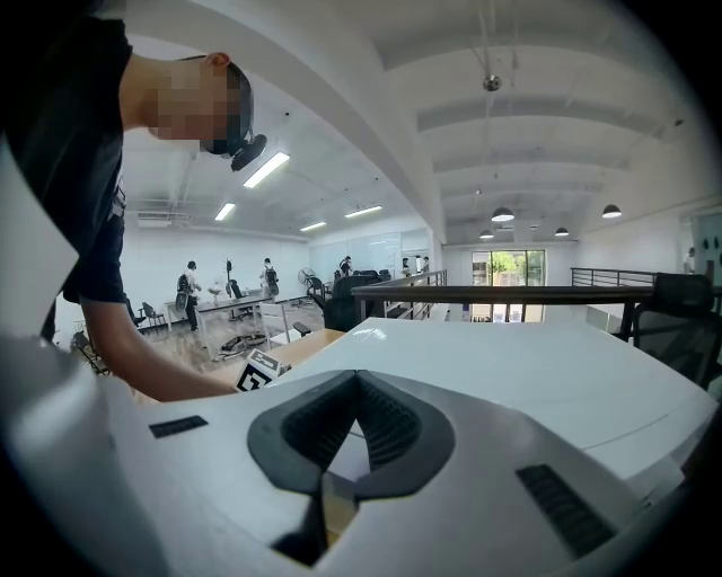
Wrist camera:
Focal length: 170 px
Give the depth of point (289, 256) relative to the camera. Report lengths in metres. 6.183 metres
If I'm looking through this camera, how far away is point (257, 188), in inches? 156.0 inches
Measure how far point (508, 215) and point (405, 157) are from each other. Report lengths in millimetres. 2983 millimetres
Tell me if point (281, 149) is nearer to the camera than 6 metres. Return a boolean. True
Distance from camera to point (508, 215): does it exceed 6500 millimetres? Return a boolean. False
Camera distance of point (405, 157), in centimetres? 174.4 centimetres
